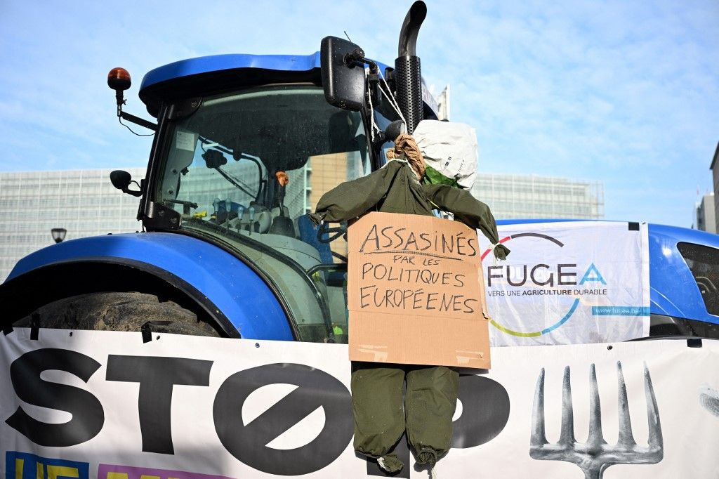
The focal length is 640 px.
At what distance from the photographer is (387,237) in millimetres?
2604

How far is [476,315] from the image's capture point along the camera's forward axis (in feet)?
8.55

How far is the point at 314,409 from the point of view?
109 inches

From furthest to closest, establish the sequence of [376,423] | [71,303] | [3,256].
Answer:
[3,256], [71,303], [376,423]

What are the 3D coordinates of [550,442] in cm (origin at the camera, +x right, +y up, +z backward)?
(79, -84, -262)

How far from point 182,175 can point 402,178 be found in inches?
55.5

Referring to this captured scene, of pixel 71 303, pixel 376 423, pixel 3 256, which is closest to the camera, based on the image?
pixel 376 423

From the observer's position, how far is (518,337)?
7.37m

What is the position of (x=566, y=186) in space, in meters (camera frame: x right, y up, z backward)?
(13.44, 3.43, -41.16)

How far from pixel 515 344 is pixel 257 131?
4921mm

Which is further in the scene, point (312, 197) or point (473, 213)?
point (312, 197)

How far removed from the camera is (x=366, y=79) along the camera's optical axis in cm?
290

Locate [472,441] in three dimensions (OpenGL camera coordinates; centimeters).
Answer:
(47, -84, -264)

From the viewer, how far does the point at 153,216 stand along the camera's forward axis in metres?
3.46

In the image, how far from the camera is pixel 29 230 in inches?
1345

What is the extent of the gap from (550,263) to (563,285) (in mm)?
281

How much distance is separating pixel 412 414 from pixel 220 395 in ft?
3.11

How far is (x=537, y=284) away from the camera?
7.25 meters

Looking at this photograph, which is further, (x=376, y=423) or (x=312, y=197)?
(x=312, y=197)

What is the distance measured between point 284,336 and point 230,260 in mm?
447

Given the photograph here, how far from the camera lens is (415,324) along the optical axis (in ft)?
8.36

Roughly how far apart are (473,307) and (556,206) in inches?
1596

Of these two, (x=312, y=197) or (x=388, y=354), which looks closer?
(x=388, y=354)
